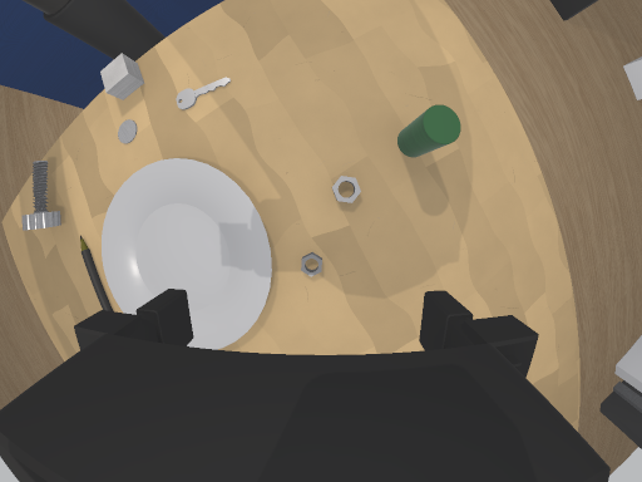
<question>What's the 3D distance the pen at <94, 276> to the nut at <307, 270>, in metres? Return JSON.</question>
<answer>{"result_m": 0.218}</answer>
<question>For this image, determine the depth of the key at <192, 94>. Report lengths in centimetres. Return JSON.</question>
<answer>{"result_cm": 21.1}</answer>
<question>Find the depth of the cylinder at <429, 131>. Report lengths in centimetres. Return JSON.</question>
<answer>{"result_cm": 15.6}</answer>
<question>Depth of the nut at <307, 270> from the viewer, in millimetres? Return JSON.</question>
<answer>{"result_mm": 229}</answer>
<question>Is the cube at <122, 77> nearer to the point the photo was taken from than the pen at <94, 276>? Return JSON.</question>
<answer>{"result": true}</answer>
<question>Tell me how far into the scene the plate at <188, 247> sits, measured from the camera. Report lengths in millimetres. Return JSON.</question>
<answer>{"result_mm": 230}</answer>
